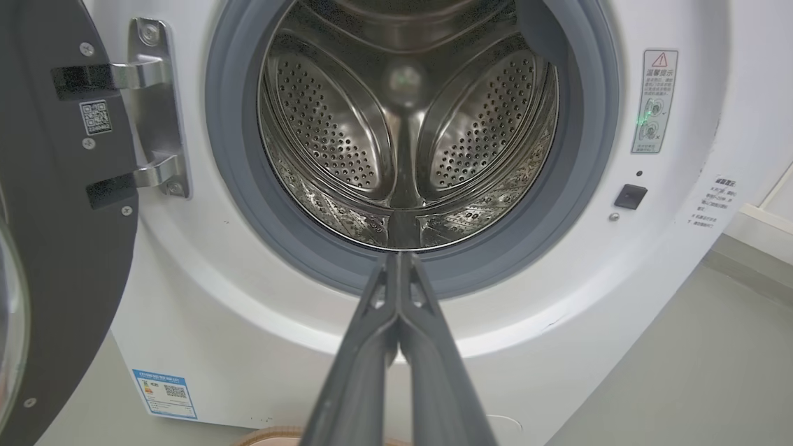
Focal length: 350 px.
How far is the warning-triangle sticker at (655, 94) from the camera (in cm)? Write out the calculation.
Actual size: about 8.1 cm
Edge pixels: (648, 153), (661, 50)
Apparent size = sqrt((661 - 648)^2 + (153 - 50)^2) = 104 px
Distance from the camera = focal length * actual size / apparent size = 350 * 8.1 / 104 = 27.3 cm
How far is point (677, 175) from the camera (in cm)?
29.7
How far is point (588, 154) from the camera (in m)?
0.294
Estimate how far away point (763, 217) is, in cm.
138.8
